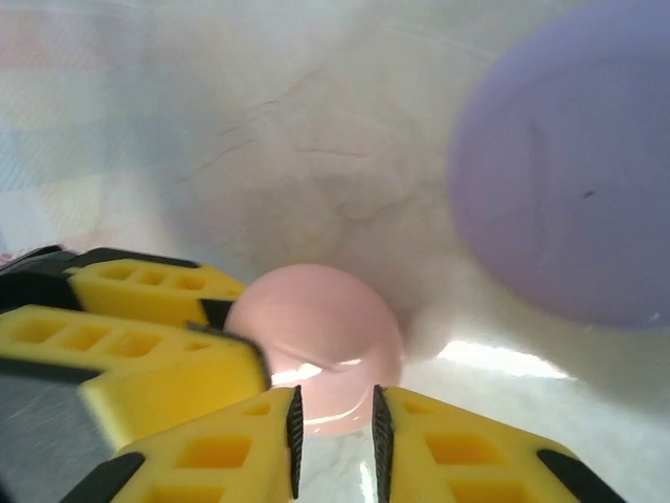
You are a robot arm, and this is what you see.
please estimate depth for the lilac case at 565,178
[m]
Approximately 0.059 metres.
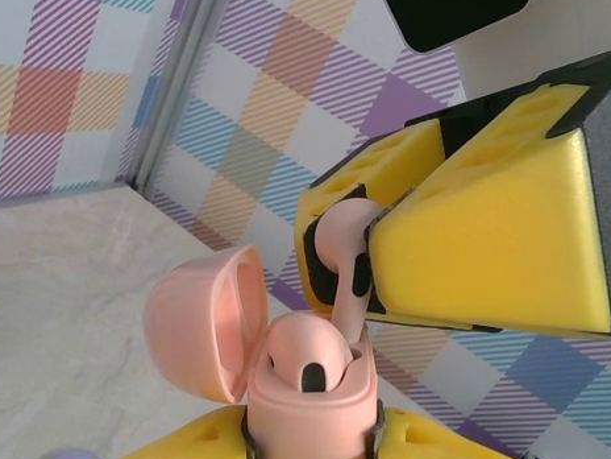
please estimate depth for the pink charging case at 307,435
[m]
Approximately 0.070 metres.
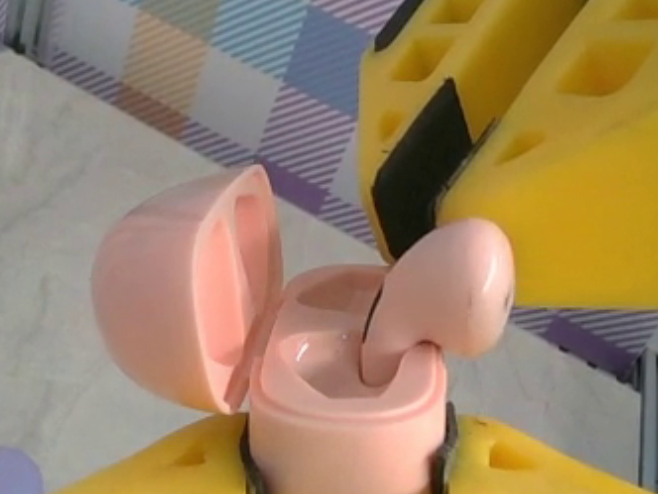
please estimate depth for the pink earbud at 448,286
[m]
Approximately 0.083 metres.
